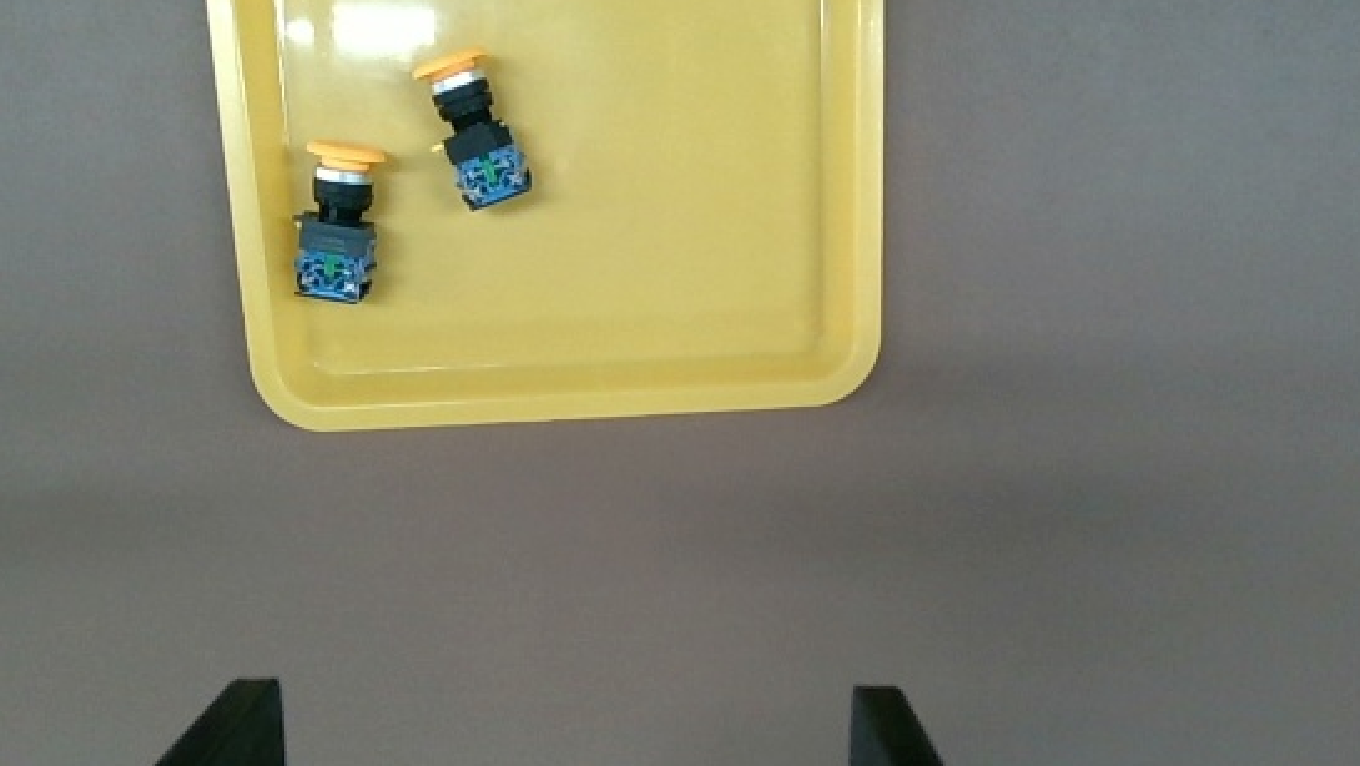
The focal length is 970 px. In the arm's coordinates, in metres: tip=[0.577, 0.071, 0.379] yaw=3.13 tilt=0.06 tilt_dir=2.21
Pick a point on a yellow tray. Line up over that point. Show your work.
Yellow tray: pixel (684, 128)
Where the gripper would land: (586, 349)
Gap right in the picture: about 0.055 m
Gap up in the picture: about 0.119 m
Picture right, in the arm's axes = (cos(yaw), sin(yaw)) = (cos(3.13), sin(3.13)) = (-1.000, 0.012)
Picture up, in the arm's axes = (-sin(yaw), cos(yaw)) = (-0.012, -1.000)
Move = gap right * picture right + gap up * picture up = 0.055 * (-1.000, 0.012) + 0.119 * (-0.012, -1.000) = (-0.056, -0.118) m
New position = tip + move = (0.577, 0.071) + (-0.056, -0.118) = (0.521, -0.047) m
Distance to move = sqrt((-0.056)^2 + (-0.118)^2) = 0.131 m
Lined up to begin with (within 0.02 m)? 0.131 >= 0.02, so no
